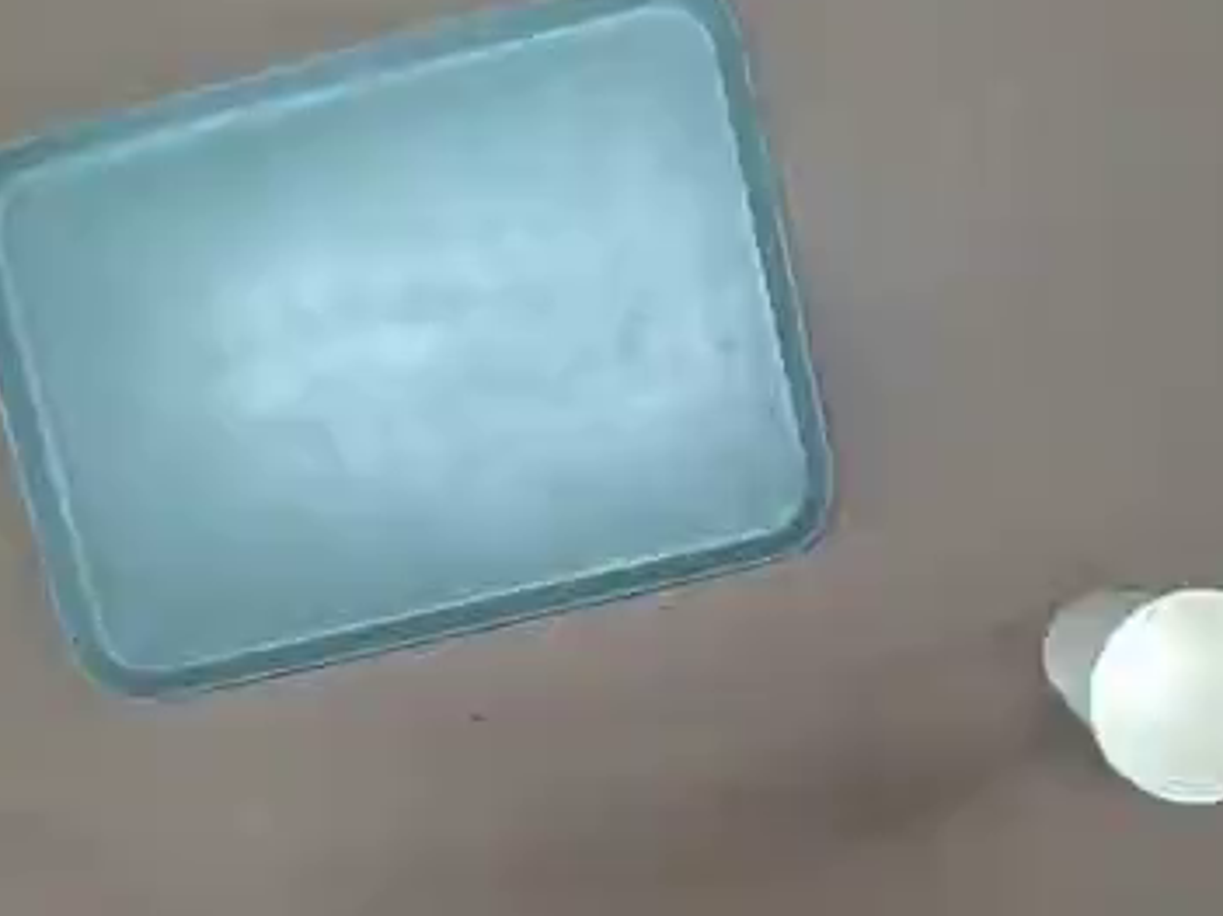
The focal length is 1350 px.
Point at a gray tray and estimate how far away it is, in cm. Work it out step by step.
Position in the image: (388, 346)
Edge pixels: (13, 439), (787, 246)
Span in the image = sqrt((787 - 13)^2 + (439 - 246)^2) = 798 px
Actual span ≈ 35.4 cm
Depth = focal length * actual span / span in the image = 1350 * 35.4 / 798 = 59.9 cm
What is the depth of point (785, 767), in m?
0.604
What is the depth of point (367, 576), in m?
0.605
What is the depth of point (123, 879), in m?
0.633
